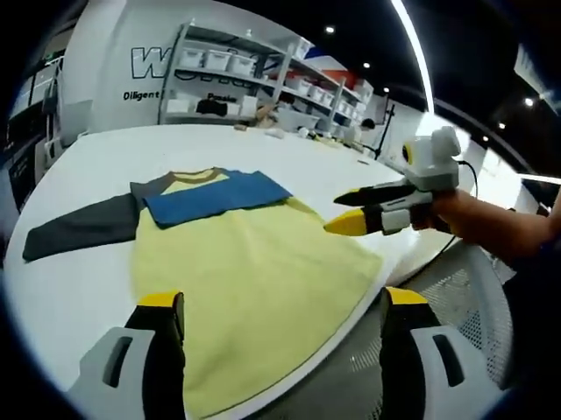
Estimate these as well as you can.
**Could you check which is nearer to the camera, the long-sleeved shirt at [254, 280] or the blue sleeve at [215, 196]?**
the long-sleeved shirt

**How far back from the lens is the point at [410, 81]? Measure in millimeters.**
3153 mm

**From the viewpoint of this shot, is the point at [315, 135] under 3000 mm away? Yes or no?**
yes

**is the point at [308, 256] further away than 180 mm from cam
Yes or no?**
yes

**Please report the distance between the lens and the point at [328, 230]. Measure in millimeters.**
209 mm

**What's the range from the camera to the point at [321, 327]? Measure in millimeters.**
180 mm

**which is deeper the point at [283, 321] or the point at [230, 106]**
the point at [230, 106]

**Find the real distance, not the image one, between the point at [230, 106] and the blue sleeve at [215, 196]. Measure in millimeters.**
2196 mm

